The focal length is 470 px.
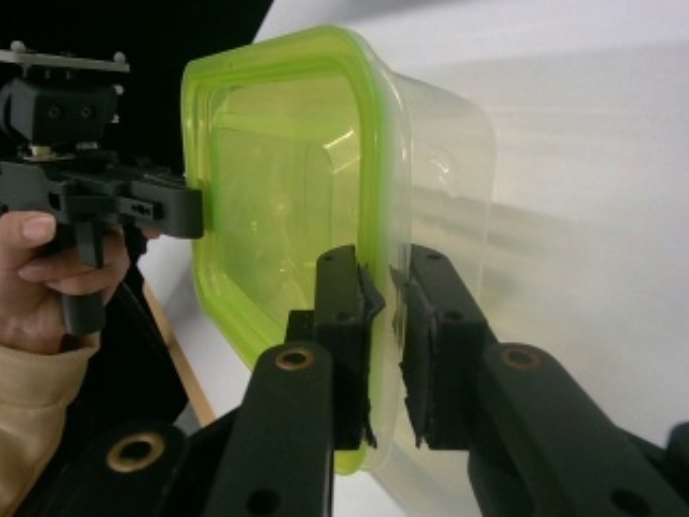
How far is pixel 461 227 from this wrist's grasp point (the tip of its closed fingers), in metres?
0.069

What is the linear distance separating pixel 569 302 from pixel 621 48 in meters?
0.090

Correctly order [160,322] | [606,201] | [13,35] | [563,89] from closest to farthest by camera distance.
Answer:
[606,201] → [563,89] → [160,322] → [13,35]

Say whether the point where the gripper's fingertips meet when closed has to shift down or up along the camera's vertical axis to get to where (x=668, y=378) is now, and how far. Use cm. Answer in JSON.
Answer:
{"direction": "down", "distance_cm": 2.3}

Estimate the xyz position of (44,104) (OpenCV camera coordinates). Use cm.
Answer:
(-16.1, -8.2, 24.7)

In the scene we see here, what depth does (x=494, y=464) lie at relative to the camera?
67 millimetres

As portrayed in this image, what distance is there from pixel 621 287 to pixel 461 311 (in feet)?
0.266

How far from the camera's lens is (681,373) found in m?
0.115

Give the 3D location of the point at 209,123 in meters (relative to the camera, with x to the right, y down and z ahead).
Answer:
(-0.061, -0.061, 0.210)

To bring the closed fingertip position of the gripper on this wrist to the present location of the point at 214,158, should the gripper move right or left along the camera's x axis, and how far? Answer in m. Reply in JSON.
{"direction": "left", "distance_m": 0.067}

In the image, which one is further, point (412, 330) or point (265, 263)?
point (265, 263)

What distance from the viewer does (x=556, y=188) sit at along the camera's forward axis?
158 mm

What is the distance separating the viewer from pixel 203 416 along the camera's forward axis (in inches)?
11.06

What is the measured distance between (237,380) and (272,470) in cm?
22.8

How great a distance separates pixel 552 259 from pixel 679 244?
0.034 meters

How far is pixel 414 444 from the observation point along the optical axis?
0.164 m

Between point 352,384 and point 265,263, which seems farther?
point 265,263

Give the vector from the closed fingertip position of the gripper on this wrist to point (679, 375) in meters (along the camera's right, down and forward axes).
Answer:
(0.074, 0.022, 0.002)

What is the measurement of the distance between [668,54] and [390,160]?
4.59 inches

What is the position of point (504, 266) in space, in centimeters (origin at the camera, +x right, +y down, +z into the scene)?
(5.5, 0.3, 16.2)

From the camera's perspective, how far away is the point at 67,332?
1.027 feet

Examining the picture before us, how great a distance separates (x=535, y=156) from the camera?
0.170 meters

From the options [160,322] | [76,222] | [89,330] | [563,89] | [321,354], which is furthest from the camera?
[160,322]

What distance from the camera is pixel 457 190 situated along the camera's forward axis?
173mm

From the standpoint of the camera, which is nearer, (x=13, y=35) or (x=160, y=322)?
(x=160, y=322)

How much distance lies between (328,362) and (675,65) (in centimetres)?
14.7

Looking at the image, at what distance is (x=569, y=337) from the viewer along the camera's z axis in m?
0.138
